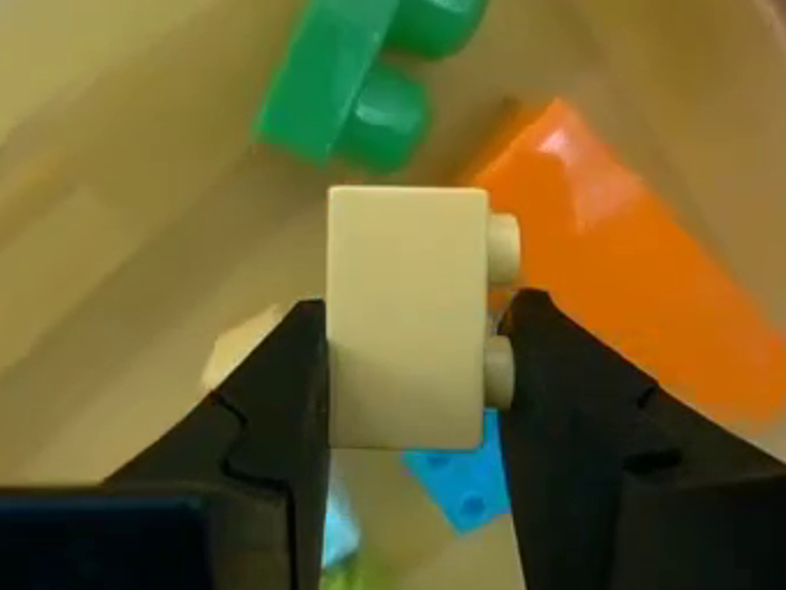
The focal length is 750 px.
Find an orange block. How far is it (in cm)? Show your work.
Location: (639, 248)
Edges: (497, 141), (771, 422)
Size in the image = sqrt((771 - 497)**2 + (422 - 141)**2) = 392 px
Physical size ~ 9.8 cm
Distance from the camera = focal length * physical size / size in the image = 750 * 9.8 / 392 = 18.8 cm
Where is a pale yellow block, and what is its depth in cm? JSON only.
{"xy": [408, 318], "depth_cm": 8.9}
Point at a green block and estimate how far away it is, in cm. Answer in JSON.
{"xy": [373, 24], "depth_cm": 16.7}
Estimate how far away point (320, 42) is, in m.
0.17
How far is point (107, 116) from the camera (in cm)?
20.2
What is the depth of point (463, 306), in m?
0.09
